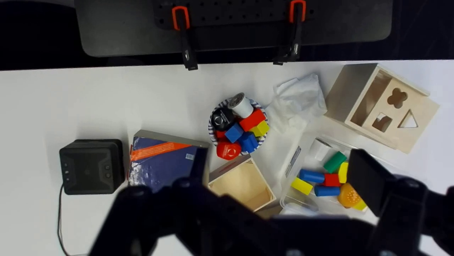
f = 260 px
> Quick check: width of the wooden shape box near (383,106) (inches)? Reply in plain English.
The wooden shape box near (383,106) measures 5.5 in across.
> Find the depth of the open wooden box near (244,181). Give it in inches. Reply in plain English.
In camera coordinates, the open wooden box near (244,181) has a depth of 28.4 in.
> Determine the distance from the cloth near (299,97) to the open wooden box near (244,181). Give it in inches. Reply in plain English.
Going straight from the cloth near (299,97) to the open wooden box near (244,181) covers 10.7 in.
